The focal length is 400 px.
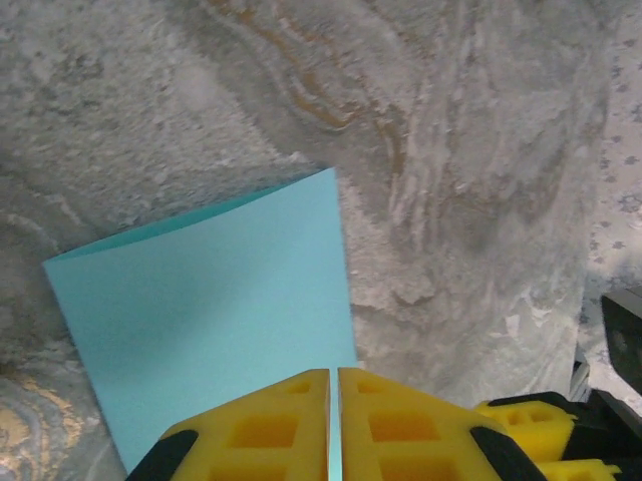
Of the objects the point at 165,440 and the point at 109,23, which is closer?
the point at 165,440

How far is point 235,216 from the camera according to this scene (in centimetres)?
12.3

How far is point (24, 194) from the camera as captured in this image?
0.09 meters

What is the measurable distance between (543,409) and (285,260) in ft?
0.50

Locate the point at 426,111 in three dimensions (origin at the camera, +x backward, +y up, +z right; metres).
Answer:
(-0.187, 0.062, 0.048)

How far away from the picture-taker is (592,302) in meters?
0.56

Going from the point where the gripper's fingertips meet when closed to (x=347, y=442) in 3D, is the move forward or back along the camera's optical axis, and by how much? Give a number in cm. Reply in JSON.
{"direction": "back", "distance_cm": 3.3}

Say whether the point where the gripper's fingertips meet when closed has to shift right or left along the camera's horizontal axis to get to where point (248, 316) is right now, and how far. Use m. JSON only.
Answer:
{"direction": "left", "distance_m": 0.028}

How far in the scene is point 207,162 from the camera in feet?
0.37

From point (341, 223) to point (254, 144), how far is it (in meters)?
0.05

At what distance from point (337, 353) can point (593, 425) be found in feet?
0.41

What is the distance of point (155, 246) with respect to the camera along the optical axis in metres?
0.11

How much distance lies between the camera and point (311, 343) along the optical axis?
15.7 cm

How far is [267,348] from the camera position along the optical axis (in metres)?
0.14

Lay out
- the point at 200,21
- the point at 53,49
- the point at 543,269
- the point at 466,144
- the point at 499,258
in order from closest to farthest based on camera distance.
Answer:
the point at 53,49 < the point at 200,21 < the point at 466,144 < the point at 499,258 < the point at 543,269

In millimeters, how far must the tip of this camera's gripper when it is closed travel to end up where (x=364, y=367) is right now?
97

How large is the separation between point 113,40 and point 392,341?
0.17 meters

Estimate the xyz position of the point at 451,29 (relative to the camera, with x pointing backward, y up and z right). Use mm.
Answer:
(-192, 104, 62)

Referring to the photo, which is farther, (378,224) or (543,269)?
(543,269)

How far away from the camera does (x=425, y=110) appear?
18.7 centimetres

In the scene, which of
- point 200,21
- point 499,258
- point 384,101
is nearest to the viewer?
point 200,21

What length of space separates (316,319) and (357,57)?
10.3 cm

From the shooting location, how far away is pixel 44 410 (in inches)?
3.73

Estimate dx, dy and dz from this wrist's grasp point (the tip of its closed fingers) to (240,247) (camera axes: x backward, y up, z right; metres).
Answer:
(-0.034, 0.033, -0.029)

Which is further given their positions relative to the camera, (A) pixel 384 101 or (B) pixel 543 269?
(B) pixel 543 269

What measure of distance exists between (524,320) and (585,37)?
0.822 ft

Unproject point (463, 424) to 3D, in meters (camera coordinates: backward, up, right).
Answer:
(-0.063, -0.030, 0.022)
